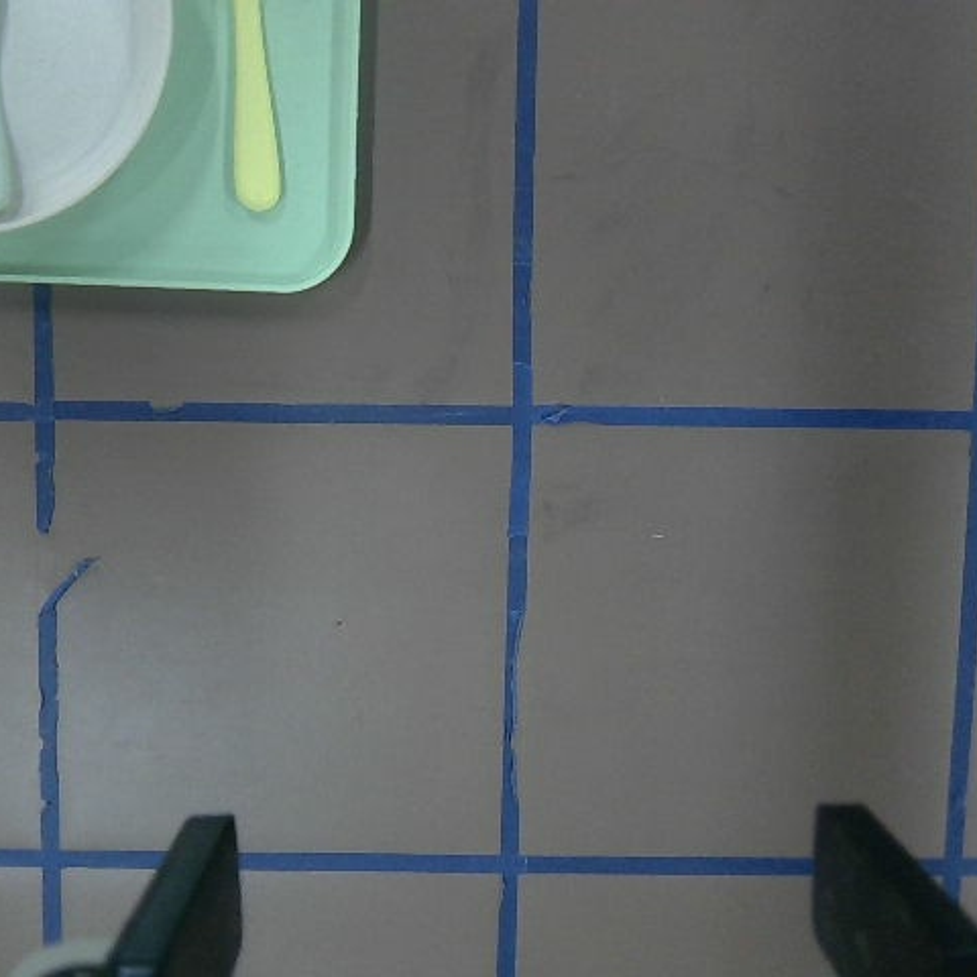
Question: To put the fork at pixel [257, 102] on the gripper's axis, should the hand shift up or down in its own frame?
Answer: To aim directly at the fork at pixel [257, 102], the end effector must shift, in its own frame, up.

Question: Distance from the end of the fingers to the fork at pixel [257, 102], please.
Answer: The fingertips are 16.4in from the fork at pixel [257, 102].

